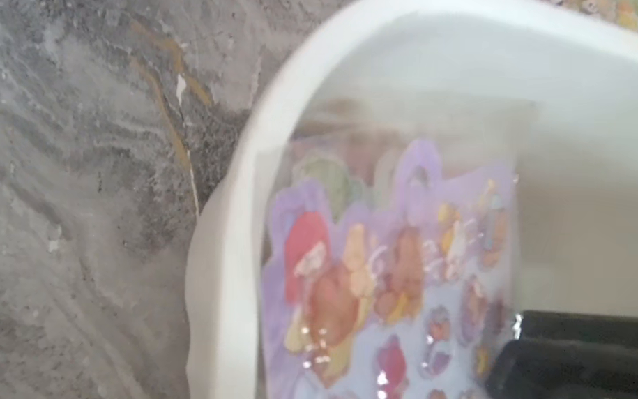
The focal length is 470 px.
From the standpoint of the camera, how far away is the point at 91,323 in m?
0.106

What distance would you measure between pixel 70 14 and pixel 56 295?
0.068 metres

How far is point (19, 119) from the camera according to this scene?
0.351ft

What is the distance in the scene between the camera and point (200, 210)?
5.05 inches

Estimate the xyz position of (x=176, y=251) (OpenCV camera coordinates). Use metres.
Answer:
(-0.039, 0.013, 0.122)

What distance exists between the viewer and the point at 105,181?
0.115 metres

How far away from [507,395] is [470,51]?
7.8cm

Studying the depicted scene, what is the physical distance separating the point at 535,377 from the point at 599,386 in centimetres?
1.2

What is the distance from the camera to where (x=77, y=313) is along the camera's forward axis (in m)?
0.105

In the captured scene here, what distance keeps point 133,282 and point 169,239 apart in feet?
0.048

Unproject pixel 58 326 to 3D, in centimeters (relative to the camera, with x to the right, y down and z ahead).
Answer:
(-6.4, 2.9, 10.2)

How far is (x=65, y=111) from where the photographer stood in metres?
0.113

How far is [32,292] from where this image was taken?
0.101 m

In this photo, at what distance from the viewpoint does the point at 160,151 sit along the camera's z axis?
0.410 ft

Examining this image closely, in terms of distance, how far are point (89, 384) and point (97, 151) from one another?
0.056 m

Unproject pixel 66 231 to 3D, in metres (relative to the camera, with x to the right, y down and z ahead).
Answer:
(-0.063, 0.007, 0.108)

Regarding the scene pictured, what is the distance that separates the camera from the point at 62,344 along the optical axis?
10.2 cm
